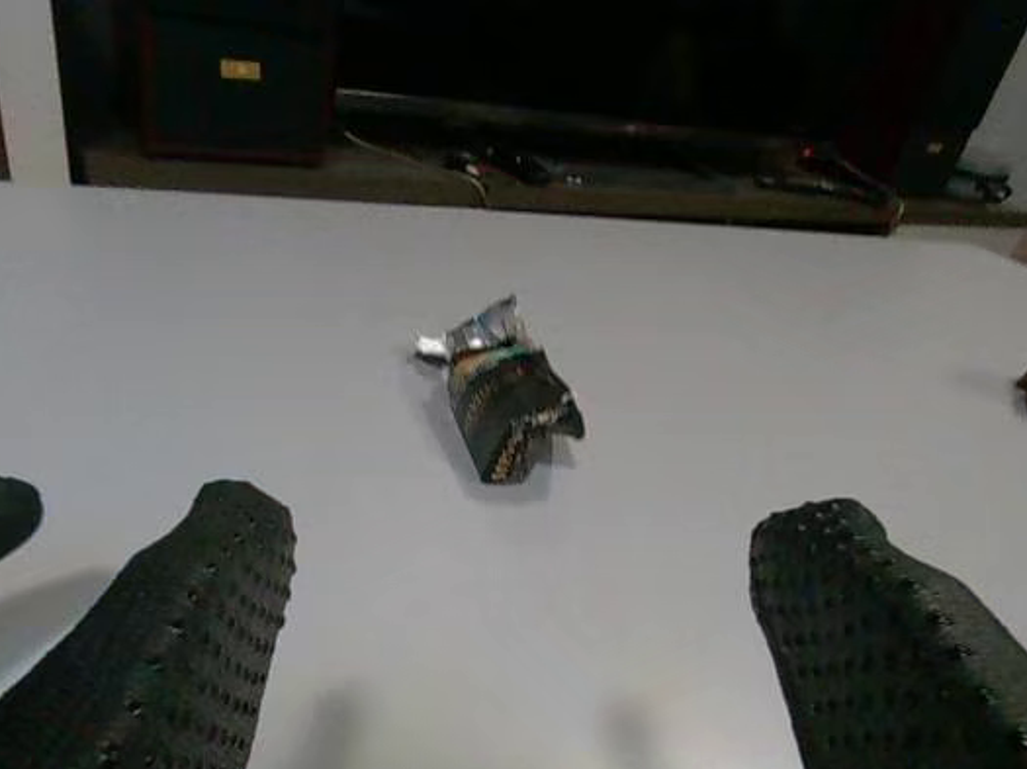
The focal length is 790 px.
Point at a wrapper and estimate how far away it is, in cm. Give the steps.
Pixel: (507, 394)
Opposite edges: (453, 418), (552, 366)
Apparent span = sqrt((552 - 453)^2 + (418 - 366)^2) = 112 px
Physical span ≈ 4.5 cm
Depth = focal length * physical span / apparent span = 790 * 4.5 / 112 = 31.7 cm
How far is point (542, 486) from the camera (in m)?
0.296
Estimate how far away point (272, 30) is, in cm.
92.5
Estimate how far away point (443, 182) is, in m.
1.091
